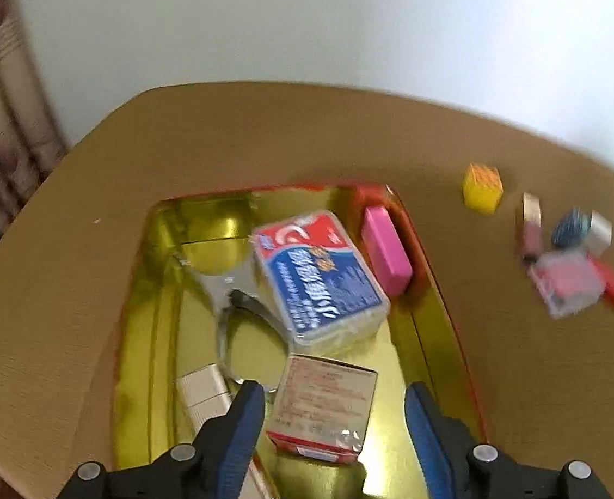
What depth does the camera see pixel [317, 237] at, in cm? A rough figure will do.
Approximately 21 cm

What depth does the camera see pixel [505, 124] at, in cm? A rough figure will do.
Approximately 43 cm

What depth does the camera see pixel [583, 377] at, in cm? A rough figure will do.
Approximately 17 cm

